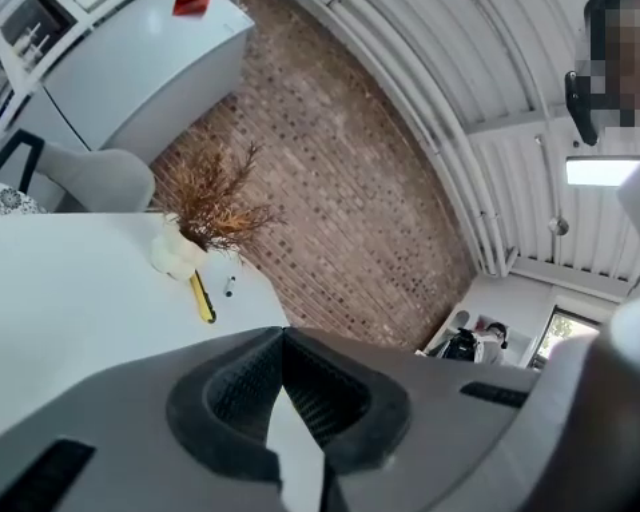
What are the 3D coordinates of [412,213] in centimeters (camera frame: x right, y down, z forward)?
(88.9, -38.8, 187.9)

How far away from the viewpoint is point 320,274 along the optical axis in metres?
1.612

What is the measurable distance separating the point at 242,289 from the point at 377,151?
1546 millimetres

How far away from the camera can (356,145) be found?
147.6 centimetres

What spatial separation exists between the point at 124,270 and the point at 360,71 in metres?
2.067

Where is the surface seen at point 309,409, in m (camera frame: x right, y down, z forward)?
(-0.002, 0.078, 0.092)

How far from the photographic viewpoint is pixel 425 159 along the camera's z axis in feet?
6.007

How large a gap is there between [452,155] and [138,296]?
7.352ft

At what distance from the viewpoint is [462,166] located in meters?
1.675

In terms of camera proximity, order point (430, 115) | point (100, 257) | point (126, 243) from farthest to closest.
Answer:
point (430, 115)
point (126, 243)
point (100, 257)

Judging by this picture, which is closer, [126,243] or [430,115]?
[126,243]

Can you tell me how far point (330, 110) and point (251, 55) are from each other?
0.729m

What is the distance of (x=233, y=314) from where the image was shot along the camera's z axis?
440 mm

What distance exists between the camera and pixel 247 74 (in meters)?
1.011

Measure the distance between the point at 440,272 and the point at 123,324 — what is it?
8.754ft

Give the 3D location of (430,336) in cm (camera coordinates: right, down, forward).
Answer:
(146.3, 105.8, 253.8)

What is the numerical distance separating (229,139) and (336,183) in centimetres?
83.7

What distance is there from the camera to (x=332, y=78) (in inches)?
49.66

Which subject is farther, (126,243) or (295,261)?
(295,261)

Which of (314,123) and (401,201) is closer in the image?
(314,123)

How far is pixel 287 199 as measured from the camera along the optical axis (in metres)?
1.361

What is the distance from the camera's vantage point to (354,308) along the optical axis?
1844 mm

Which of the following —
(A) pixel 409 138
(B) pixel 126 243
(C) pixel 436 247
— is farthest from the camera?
(C) pixel 436 247
